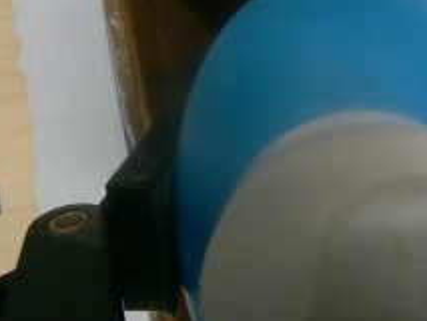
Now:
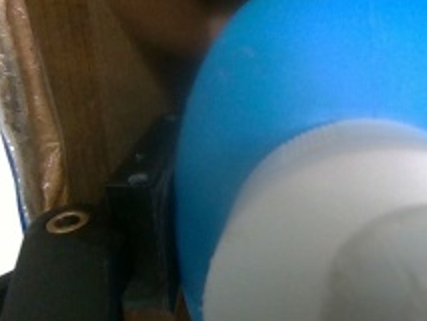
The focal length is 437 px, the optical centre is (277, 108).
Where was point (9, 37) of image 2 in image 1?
[129, 67]
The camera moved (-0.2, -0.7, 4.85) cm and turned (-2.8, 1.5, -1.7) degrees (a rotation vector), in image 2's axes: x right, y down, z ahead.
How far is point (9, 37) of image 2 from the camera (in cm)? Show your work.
In image 1: (129, 67)
Lens distortion: small
Without the rotation = (129, 67) rotated by (2.8, -1.5, 1.7) degrees = (117, 40)
Parallax in x = 117 − 9 = 108 px
Pixels from centre = 117 − 277 = -160 px
Depth = (focal length × move right − pixels from centre × move ahead) / parallax = (437 × (-0.2) − (-160) × 4.85) / 108 = (-87.4 − (-776)) / 108 = 688.6 / 108 = 6.4 cm
